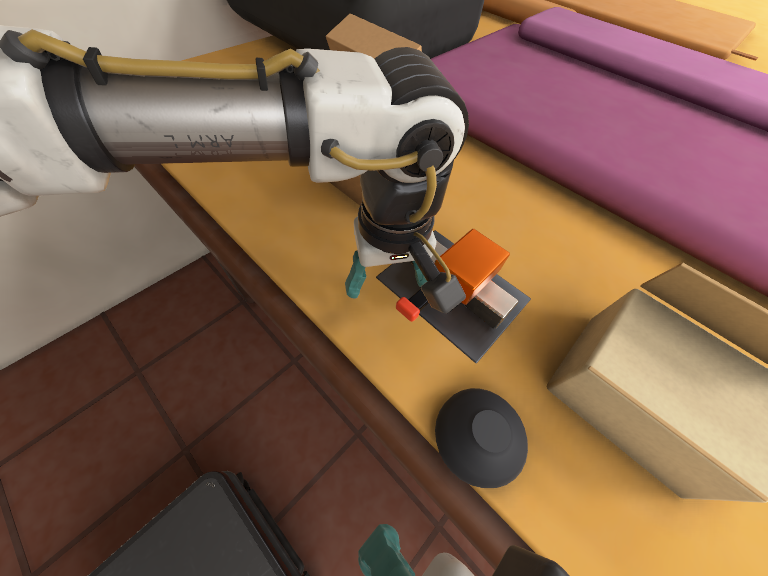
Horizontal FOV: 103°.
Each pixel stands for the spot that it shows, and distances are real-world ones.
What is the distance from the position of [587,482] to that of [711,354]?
172 mm

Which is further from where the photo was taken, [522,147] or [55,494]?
[55,494]

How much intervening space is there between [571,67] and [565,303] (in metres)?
0.59

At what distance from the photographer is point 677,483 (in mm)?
284

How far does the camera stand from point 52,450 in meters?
0.97

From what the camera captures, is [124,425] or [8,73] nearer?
[8,73]

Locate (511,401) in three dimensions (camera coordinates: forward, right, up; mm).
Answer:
(333, 140, -124)

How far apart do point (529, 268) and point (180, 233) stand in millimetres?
1355

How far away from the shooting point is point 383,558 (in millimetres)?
148

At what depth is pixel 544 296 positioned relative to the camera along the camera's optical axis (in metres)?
0.41

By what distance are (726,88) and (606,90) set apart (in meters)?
0.19

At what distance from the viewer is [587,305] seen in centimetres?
40.6

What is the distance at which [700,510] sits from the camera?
288 mm

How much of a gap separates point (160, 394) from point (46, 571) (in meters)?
0.48

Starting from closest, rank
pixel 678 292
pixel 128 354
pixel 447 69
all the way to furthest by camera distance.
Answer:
pixel 678 292 → pixel 447 69 → pixel 128 354

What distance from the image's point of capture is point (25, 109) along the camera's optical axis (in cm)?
12.3

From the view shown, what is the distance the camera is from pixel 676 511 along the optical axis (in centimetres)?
28.6

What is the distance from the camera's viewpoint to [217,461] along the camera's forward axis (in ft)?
3.21

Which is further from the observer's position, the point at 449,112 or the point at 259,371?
the point at 259,371

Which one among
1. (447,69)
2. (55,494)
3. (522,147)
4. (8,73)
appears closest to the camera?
(8,73)

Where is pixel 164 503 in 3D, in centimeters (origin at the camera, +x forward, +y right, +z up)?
(91.4, -66.1, -64.9)

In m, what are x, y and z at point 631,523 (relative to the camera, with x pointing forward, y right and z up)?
(0.279, 0.228, -0.217)

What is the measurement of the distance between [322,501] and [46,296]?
1170 mm
